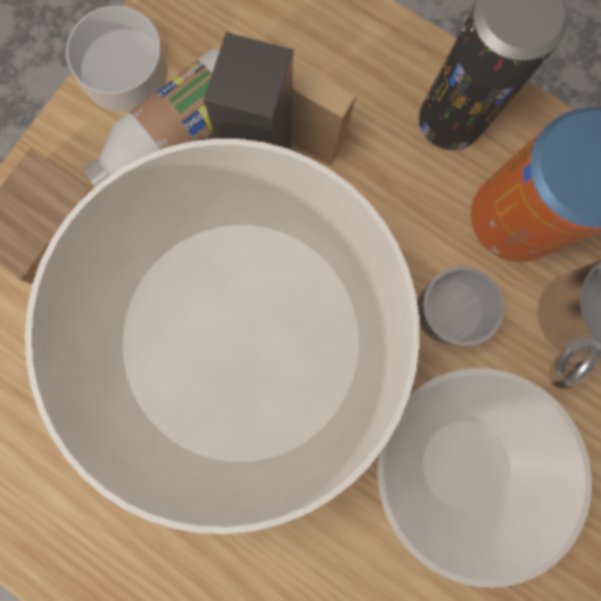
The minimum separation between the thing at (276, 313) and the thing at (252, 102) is 1.0cm.
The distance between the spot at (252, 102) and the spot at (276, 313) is 17.3cm.
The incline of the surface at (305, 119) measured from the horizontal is 90 degrees.
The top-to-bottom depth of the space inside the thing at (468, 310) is 3.0cm.
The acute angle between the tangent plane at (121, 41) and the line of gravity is 90 degrees.
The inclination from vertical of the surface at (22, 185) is 90 degrees.
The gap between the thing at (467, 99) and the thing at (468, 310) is 9.9cm.
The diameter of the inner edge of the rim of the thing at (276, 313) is 20.3cm.
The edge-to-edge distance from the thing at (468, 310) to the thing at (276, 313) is 3.7cm.
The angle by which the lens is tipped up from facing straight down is 8 degrees.
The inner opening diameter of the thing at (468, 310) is 5.2cm.
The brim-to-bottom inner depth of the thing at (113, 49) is 2.7cm.
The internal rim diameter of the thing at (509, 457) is 13.4cm.
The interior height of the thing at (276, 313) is 13.0cm.
